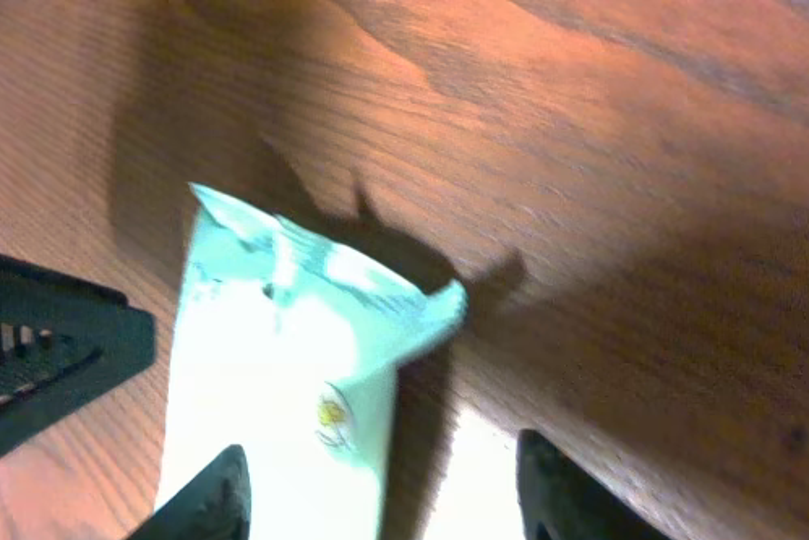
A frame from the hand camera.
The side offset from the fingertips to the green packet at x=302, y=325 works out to 1.5 cm left.
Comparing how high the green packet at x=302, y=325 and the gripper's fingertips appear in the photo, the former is higher.
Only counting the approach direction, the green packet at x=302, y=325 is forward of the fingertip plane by 2.8 cm.
